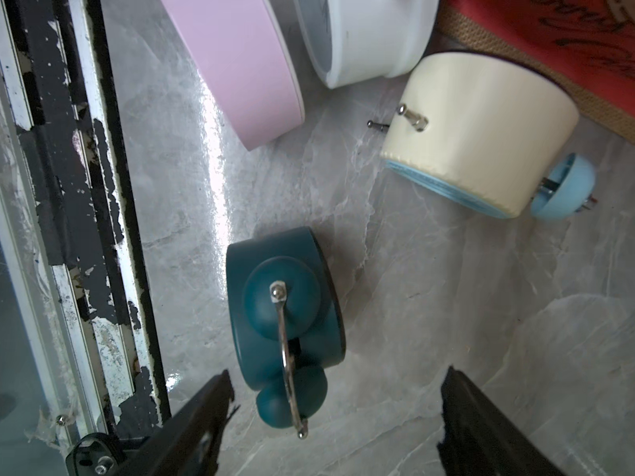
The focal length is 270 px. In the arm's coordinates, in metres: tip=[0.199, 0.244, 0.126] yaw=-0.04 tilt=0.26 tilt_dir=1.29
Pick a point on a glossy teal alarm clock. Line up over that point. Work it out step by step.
Glossy teal alarm clock: at (286, 320)
Where the gripper would land: (327, 325)
Error right in the picture ~ -0.018 m
Error up in the picture ~ 0.011 m
Picture right, in the arm's axes = (cos(yaw), sin(yaw)) = (cos(-0.04), sin(-0.04)) = (0.999, -0.040)
Picture up, in the arm's axes = (-sin(yaw), cos(yaw)) = (0.040, 0.999)
Move = error right * picture right + error up * picture up = -0.018 * (0.999, -0.040) + 0.011 * (0.040, 0.999) = (-0.018, 0.012) m
Target = tip + move = (0.199, 0.244) + (-0.018, 0.012) = (0.181, 0.256) m
Length of the move = sqrt((-0.018)**2 + 0.012**2) = 0.022 m
Lined up to begin with (within 0.02 m)? 0.022 >= 0.02, so no
